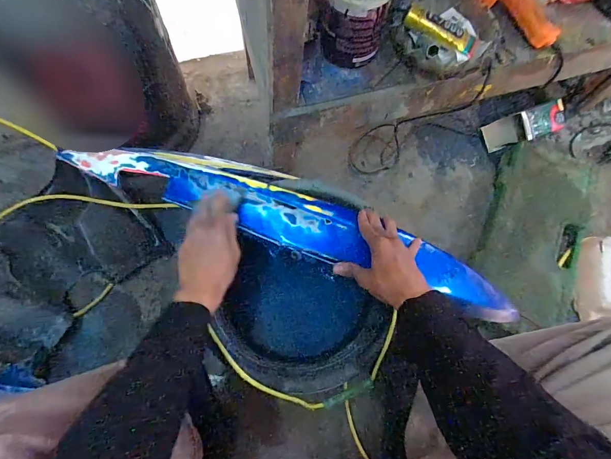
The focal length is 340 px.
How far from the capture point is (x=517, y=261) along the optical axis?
776 mm

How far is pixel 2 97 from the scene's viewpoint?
0.756 metres

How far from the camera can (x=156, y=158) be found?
1.974 ft

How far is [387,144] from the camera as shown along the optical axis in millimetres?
899

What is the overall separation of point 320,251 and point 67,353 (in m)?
0.572

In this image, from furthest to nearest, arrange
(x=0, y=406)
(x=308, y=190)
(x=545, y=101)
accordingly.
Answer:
(x=545, y=101) > (x=308, y=190) > (x=0, y=406)

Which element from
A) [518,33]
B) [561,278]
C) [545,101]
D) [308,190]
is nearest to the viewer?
[308,190]

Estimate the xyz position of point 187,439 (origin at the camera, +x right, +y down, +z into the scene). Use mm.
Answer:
(-188, 333, 551)

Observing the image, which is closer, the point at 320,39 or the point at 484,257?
the point at 320,39

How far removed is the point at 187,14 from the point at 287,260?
0.797 m

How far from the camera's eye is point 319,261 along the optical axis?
21.11 inches

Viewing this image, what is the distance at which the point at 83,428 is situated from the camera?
0.980ft

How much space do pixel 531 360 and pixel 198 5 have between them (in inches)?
42.81

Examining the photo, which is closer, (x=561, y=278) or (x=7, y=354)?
(x=7, y=354)

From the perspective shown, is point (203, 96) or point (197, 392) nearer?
point (197, 392)

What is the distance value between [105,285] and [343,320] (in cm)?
55.9

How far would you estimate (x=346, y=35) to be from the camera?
602 mm

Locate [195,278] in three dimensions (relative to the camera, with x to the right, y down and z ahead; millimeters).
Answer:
(-146, 64, 456)

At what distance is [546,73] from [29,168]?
1.215 meters

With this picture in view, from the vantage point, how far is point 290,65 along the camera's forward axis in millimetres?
495

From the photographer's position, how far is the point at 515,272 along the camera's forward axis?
0.775 m

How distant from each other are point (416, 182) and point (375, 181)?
111 millimetres

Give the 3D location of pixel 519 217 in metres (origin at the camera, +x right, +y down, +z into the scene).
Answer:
(0.503, -0.029, 0.806)
